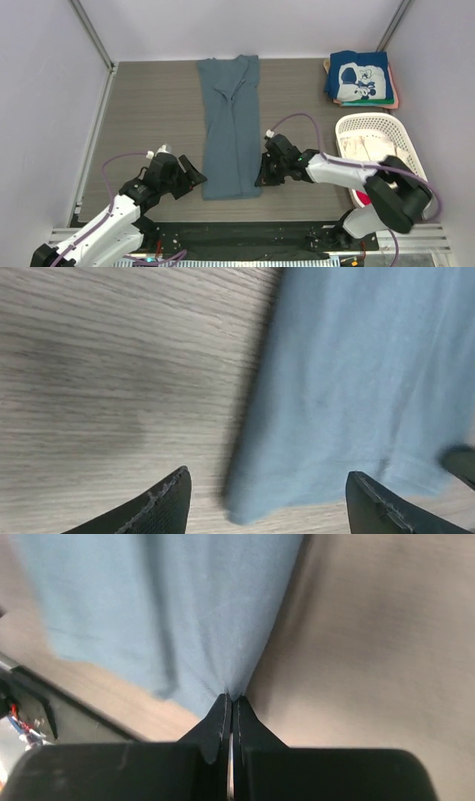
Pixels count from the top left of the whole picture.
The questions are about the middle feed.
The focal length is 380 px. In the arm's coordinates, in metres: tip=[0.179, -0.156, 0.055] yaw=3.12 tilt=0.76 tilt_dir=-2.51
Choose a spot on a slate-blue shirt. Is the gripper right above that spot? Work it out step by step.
Slate-blue shirt: pixel (394, 341)
Where the gripper would land: (214, 435)
Gap right in the picture ~ 0.125 m
Gap up in the picture ~ 0.030 m
Picture right, in the arm's axes = (cos(yaw), sin(yaw)) = (cos(3.12), sin(3.12)) = (-1.000, 0.022)
Picture up, in the arm's axes = (-sin(yaw), cos(yaw)) = (-0.022, -1.000)
Move = gap right * picture right + gap up * picture up = 0.125 * (-1.000, 0.022) + 0.030 * (-0.022, -1.000) = (-0.126, -0.027) m
Target = tip + move = (0.179, -0.156) + (-0.126, -0.027) = (0.053, -0.183) m
Distance to move = sqrt((-0.126)**2 + (-0.027)**2) = 0.129 m
Lined up (within 0.02 m)? 0.129 >= 0.02, so no
